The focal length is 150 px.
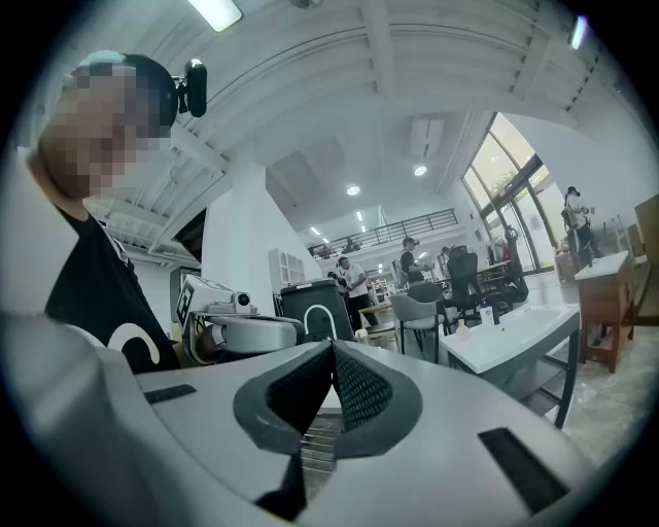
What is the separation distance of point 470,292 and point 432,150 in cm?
553.1

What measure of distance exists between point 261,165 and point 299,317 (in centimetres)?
161.2

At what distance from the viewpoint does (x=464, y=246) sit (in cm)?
169.8

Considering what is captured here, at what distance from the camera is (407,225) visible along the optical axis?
6.389m

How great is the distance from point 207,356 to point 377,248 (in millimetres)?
6505

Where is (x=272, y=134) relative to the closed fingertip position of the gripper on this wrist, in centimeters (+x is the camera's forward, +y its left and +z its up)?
(114.8, 60.6, 135.5)

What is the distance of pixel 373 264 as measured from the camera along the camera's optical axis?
6.551 m

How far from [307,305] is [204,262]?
4.420 ft

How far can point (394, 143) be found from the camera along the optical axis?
4504mm

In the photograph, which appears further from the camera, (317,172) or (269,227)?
(317,172)

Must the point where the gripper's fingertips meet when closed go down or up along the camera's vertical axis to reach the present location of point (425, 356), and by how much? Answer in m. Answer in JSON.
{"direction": "down", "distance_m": 0.974}

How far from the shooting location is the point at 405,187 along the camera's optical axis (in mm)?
6224

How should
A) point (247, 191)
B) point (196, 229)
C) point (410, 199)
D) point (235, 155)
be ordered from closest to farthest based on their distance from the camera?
point (247, 191)
point (235, 155)
point (196, 229)
point (410, 199)

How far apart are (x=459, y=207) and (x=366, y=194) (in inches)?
164.85

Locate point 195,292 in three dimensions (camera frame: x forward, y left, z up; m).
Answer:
(0.148, 0.165, -0.037)

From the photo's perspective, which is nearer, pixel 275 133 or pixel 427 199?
pixel 275 133

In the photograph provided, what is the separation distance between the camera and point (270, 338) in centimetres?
12.1

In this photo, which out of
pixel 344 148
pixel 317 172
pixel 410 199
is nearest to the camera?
pixel 344 148

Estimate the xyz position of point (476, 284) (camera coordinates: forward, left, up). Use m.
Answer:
(1.618, -1.907, -0.298)

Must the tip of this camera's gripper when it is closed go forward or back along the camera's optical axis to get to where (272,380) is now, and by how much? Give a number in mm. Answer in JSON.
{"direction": "back", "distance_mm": 49}

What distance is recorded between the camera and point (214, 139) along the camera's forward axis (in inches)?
44.98

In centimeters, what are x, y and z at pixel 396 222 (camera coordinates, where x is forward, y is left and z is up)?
(644.9, -283.1, 174.1)

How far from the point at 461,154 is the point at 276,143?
20.678 feet

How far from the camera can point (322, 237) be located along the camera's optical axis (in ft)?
24.219

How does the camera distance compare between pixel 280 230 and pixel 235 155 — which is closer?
pixel 235 155

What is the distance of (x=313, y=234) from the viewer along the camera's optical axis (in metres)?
7.330

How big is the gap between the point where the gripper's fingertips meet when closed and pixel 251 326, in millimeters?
69
